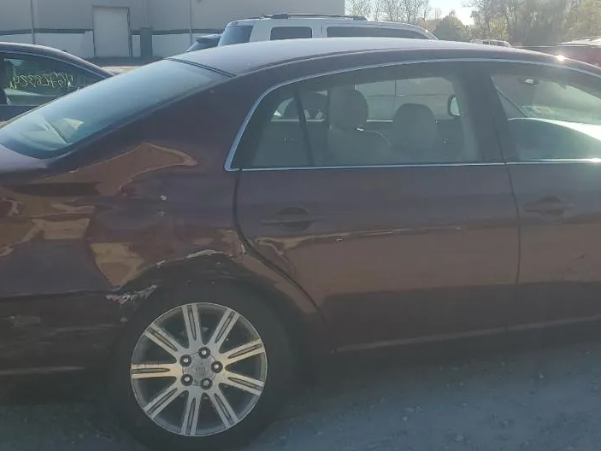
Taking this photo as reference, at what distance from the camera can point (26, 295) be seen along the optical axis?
340cm

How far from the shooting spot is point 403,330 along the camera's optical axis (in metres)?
4.01

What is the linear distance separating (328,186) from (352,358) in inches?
30.7

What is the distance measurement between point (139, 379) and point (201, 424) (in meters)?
0.33

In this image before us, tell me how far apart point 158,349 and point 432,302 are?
1.24m

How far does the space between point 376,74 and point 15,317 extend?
1.86 m

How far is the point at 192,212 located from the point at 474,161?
53.7 inches

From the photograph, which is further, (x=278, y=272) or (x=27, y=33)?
(x=27, y=33)

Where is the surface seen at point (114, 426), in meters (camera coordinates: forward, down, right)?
(4.02, 0.90, -0.83)

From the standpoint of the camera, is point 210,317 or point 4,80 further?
point 4,80

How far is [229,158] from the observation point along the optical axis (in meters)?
3.68

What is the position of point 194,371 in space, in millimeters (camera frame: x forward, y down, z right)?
(3653, 594, -430)

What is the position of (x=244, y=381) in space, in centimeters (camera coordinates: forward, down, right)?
(373, 65, -23)

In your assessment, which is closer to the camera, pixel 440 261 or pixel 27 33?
pixel 440 261

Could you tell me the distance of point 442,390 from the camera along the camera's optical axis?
4.38 metres

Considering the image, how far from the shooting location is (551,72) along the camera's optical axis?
170 inches

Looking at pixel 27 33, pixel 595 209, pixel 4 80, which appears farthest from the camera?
pixel 27 33

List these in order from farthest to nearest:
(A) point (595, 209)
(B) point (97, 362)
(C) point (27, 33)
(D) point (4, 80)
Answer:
(C) point (27, 33) → (D) point (4, 80) → (A) point (595, 209) → (B) point (97, 362)

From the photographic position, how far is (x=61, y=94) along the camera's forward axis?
7903mm

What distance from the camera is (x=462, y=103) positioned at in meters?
4.23

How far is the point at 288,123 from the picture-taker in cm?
383

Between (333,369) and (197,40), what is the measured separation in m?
12.1

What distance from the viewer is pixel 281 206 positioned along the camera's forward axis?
12.2ft
